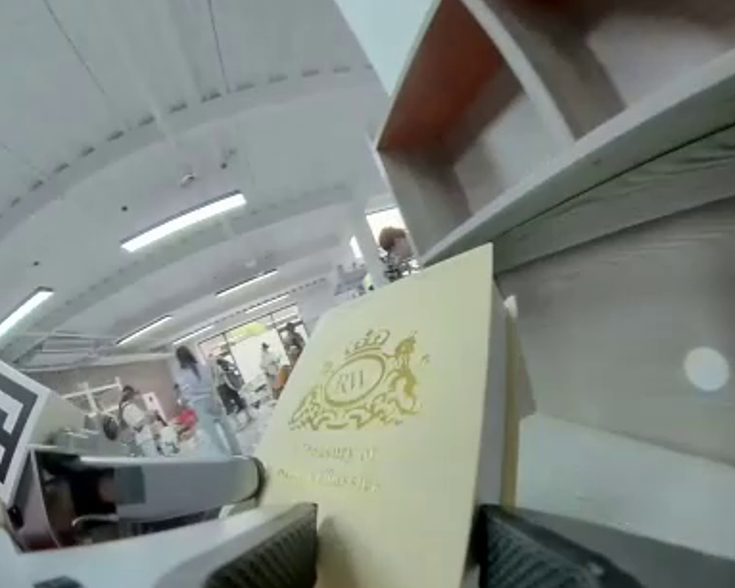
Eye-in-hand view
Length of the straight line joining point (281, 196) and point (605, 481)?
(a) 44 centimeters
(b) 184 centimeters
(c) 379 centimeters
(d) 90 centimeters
(c) 379 centimeters
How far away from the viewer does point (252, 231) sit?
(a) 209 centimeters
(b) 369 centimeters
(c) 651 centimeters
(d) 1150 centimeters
(b) 369 centimeters
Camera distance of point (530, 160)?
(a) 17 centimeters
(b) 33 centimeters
(b) 33 centimeters
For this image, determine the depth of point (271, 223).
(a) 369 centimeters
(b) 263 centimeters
(a) 369 centimeters
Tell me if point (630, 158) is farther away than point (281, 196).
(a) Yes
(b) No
(b) No
